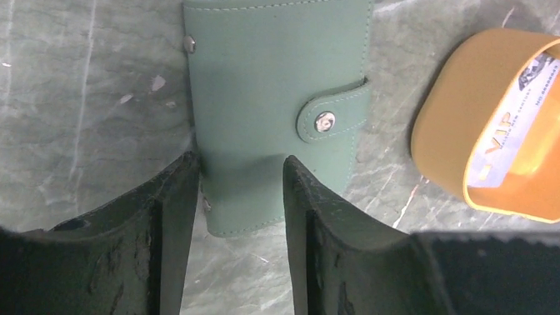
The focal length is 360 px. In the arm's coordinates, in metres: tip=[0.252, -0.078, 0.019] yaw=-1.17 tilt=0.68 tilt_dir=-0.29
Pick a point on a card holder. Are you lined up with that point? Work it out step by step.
Card holder: pixel (277, 39)
Spot straight below the gripper: (241, 159)
Offset right in the image ≈ 0.012 m
Offset up in the image ≈ 0.049 m
Image right, in the arm's axes = (cos(yaw), sin(yaw)) = (cos(-1.17), sin(-1.17)) = (0.390, -0.921)
Image up, in the arm's axes = (-sin(yaw), cos(yaw)) = (0.921, 0.390)
Move = offset right · image right + offset up · image up = 0.012 · (0.390, -0.921) + 0.049 · (0.921, 0.390) = (0.050, 0.008) m
New position = tip + move = (0.252, -0.078) + (0.050, 0.008) = (0.302, -0.070) m
Length of the move = √(0.050² + 0.008²) = 0.051 m
Lined up (within 0.02 m)? 0.051 ≥ 0.02, so no
